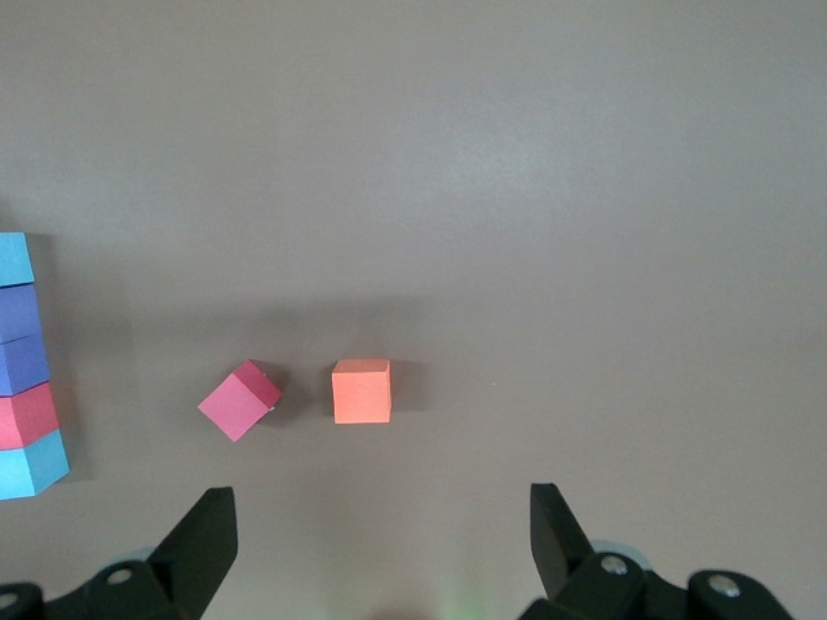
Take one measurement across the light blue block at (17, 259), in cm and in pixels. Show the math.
Actual span ~ 5.9 cm
Edges: (17, 233), (17, 283)
Apparent span = 283 - 233 = 50 px
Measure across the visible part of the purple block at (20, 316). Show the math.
Actual span ~ 6.0 cm
Edges: (20, 286), (20, 337)
Apparent span = 337 - 286 = 51 px
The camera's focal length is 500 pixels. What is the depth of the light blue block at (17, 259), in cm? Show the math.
Depth = focal length * actual span / apparent span = 500 * 5.9 / 50 = 59.0 cm
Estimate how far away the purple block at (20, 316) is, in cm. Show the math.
Depth = focal length * actual span / apparent span = 500 * 6.0 / 51 = 58.8 cm
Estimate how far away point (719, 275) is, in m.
0.597
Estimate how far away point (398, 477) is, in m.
0.643
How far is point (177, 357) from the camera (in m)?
0.614
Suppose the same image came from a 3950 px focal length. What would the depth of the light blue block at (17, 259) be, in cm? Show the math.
Depth = focal length * actual span / apparent span = 3950 * 5.9 / 50 = 466.1 cm
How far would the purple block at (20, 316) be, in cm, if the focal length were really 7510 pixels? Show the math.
Depth = focal length * actual span / apparent span = 7510 * 6.0 / 51 = 883.5 cm
